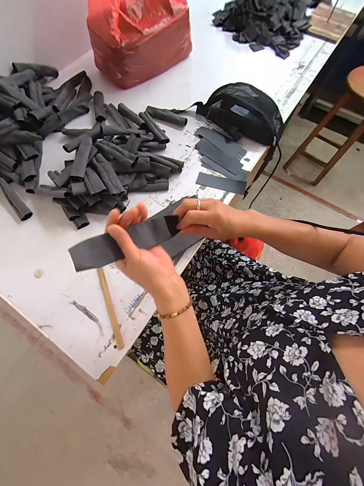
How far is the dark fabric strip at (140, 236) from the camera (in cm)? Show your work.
Endpoints: (71, 259), (177, 223)
Actual span ~ 17.3 cm
Span in the image = sqrt((177 - 71)**2 + (259 - 223)**2) = 112 px
Focal length ~ 200 px
Depth = focal length * actual span / span in the image = 200 * 17.3 / 112 = 30.9 cm
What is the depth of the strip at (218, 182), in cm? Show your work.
Endpoints: (196, 178), (245, 188)
Actual span ~ 15.2 cm
Span in the image = sqrt((245 - 196)**2 + (188 - 178)**2) = 50 px
Depth = focal length * actual span / span in the image = 200 * 15.2 / 50 = 60.8 cm
